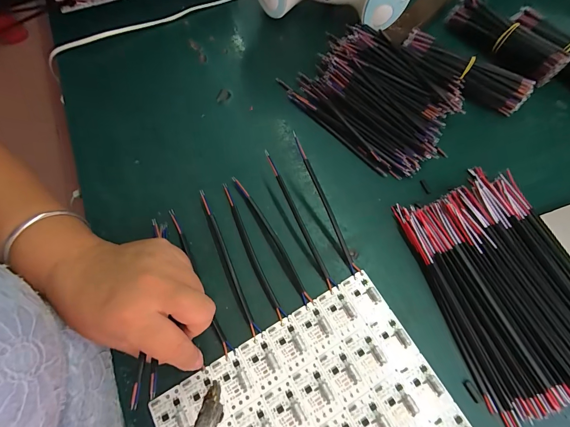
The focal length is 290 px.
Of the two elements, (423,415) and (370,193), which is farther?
(370,193)

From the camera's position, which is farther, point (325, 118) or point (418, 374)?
point (325, 118)

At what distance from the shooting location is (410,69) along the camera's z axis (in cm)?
33.6

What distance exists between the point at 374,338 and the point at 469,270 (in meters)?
0.101

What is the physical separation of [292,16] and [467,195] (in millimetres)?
330

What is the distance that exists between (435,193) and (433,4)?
0.918 feet

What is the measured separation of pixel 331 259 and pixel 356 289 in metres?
0.034

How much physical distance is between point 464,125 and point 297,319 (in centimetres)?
27.8

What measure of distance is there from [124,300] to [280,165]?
0.624ft

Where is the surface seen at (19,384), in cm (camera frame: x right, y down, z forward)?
(-13.1, 8.5, 14.5)

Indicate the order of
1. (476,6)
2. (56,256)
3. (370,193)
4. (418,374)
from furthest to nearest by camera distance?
1. (476,6)
2. (370,193)
3. (418,374)
4. (56,256)

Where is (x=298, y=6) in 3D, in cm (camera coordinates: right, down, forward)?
(1.8, -27.8, 39.2)

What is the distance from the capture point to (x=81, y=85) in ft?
1.184

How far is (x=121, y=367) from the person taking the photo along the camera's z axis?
0.759 ft

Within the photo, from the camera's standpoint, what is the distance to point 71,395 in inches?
7.84

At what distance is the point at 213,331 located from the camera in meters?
0.246

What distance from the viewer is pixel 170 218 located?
0.930ft

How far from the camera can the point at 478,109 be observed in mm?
333

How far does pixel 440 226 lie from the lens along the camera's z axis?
0.266 m

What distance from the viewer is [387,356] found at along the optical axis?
0.239 m

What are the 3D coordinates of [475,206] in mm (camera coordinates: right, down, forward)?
(176, -7, 270)

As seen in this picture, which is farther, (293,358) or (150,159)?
(150,159)

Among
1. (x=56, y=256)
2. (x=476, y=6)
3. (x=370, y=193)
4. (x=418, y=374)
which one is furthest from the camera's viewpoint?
(x=476, y=6)
